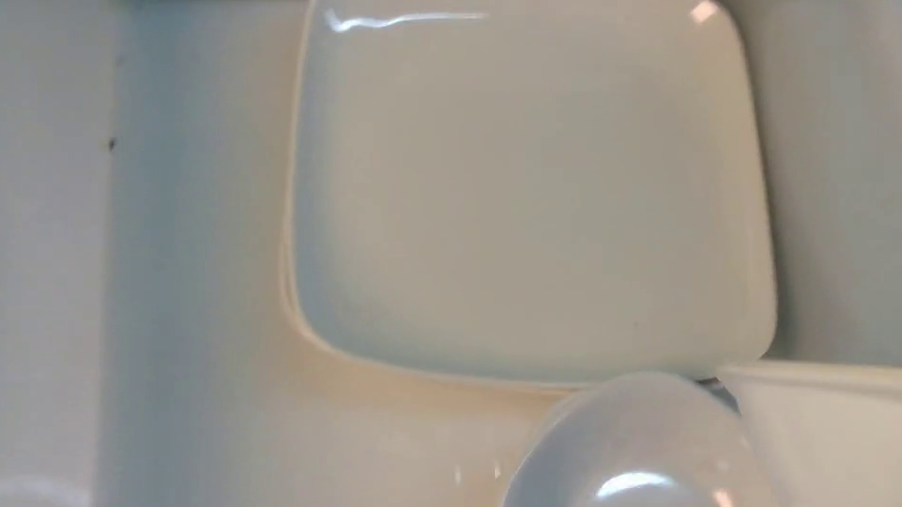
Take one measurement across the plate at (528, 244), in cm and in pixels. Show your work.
Actual span ≈ 24.0 cm
Edges: (289, 193), (764, 193)
Span in the image = 764 - 289 = 475 px
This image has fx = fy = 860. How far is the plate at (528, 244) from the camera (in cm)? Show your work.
Distance = focal length · actual span / span in the image = 860 · 24.0 / 475 = 43.5 cm
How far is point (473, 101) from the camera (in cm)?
45.3
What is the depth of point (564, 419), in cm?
36.3
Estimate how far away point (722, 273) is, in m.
0.438
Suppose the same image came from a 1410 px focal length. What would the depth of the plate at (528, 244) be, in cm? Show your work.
Distance = focal length · actual span / span in the image = 1410 · 24.0 / 475 = 71.2 cm
